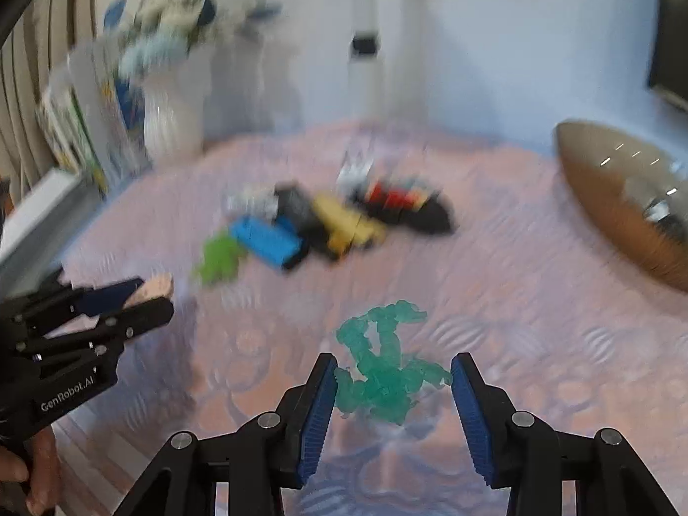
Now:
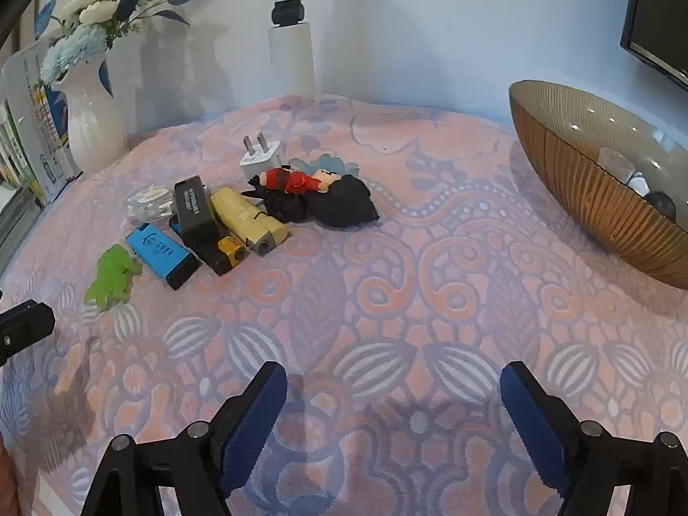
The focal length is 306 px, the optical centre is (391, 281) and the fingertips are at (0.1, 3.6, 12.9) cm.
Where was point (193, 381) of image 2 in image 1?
[312, 343]
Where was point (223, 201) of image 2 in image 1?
[326, 205]
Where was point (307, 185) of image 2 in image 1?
[404, 201]
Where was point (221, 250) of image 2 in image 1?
[331, 244]
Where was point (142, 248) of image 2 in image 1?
[250, 237]
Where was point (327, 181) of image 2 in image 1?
[420, 200]
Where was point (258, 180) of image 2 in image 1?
[358, 192]
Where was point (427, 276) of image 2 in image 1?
[495, 274]
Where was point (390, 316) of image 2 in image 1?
[470, 300]
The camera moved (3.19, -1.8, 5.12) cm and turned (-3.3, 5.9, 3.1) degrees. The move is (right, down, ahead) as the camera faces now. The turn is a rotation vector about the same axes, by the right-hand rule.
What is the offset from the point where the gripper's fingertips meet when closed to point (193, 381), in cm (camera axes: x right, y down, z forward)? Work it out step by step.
Same point in image 1: (312, 343)
Lens distortion: too large to triangulate
Depth by eye ~ 11.6 cm
Right of the camera ~ -9.3 cm
Down from the camera ~ 4.7 cm
From the fingertips = (right, down, depth) - fingertips = (-9.3, 4.7, 11.6) - (0.1, 3.6, 12.9) = (-9.4, 1.1, -1.3) cm
Would closing now pinch that exact spot? no
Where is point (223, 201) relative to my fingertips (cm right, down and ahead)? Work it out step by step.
Same point in image 1: (326, 205)
Lens distortion: too large to triangulate
Depth by eye ~ 18.1 cm
Right of the camera ~ -11.4 cm
Down from the camera ~ -5.4 cm
From the fingertips = (right, down, depth) - fingertips = (-11.4, -5.4, 18.1) - (0.1, 3.6, 12.9) = (-11.5, -9.0, 5.2) cm
Would closing now pinch that exact spot? no
